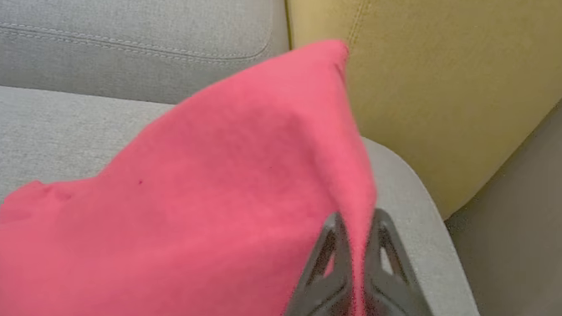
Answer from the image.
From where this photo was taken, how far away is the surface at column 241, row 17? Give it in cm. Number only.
53.1

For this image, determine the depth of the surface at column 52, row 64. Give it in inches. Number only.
17.6

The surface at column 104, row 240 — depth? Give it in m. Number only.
0.156

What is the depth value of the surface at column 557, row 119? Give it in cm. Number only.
46.4

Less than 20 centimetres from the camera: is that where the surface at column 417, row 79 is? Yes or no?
no

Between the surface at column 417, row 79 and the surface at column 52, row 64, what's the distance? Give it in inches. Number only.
14.2

